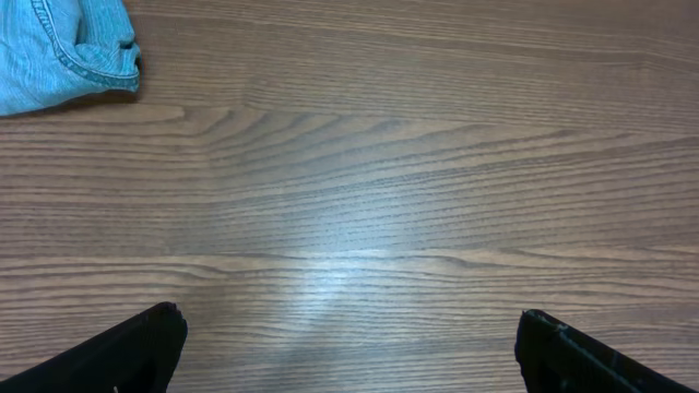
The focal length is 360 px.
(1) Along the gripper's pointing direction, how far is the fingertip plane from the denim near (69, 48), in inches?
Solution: 7 inches
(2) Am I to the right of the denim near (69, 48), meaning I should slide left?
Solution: yes
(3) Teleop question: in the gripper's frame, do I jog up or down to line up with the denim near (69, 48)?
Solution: up
